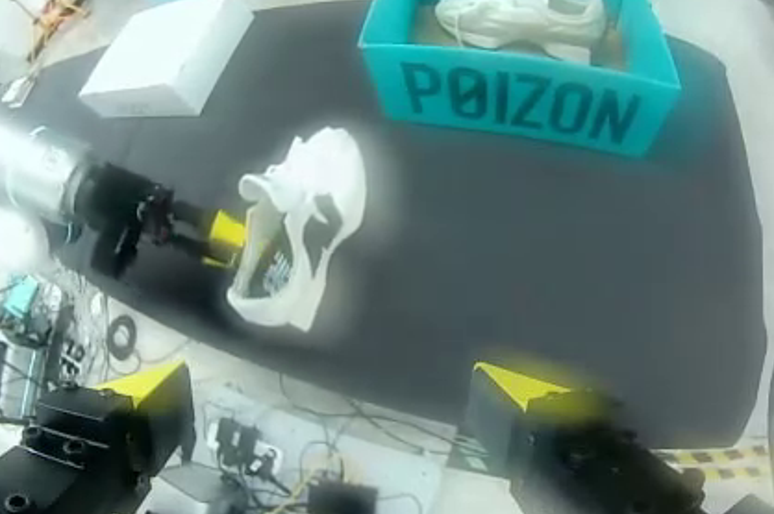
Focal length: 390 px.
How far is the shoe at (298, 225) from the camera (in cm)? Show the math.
True size ≈ 24.7 cm
Edges: (287, 324), (308, 139)
Size in the image = √((308 - 287)² + (324 - 139)²) = 186 px
Depth = focal length × true size / size in the image = 390 × 24.7 / 186 = 51.8 cm
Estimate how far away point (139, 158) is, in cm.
74.6
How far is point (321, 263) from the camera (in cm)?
50.6
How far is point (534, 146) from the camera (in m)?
0.490
